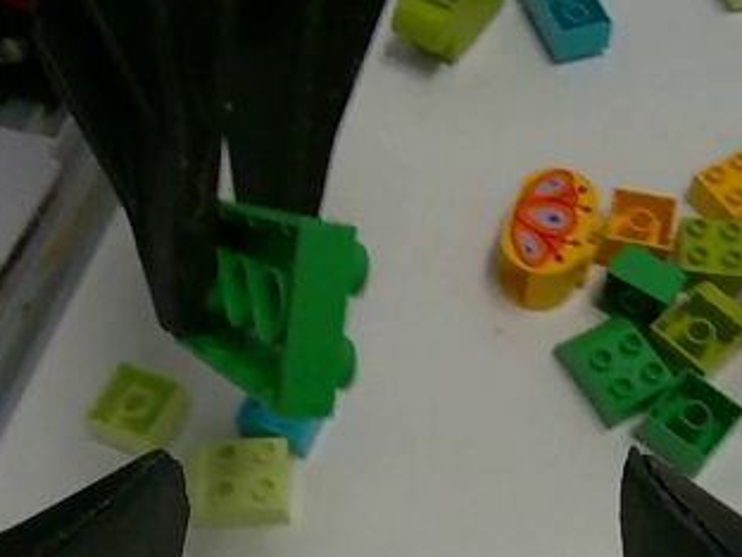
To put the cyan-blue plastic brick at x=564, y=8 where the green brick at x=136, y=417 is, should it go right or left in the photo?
left
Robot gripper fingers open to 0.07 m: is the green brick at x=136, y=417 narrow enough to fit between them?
yep
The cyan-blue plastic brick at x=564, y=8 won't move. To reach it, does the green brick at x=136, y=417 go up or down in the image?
up
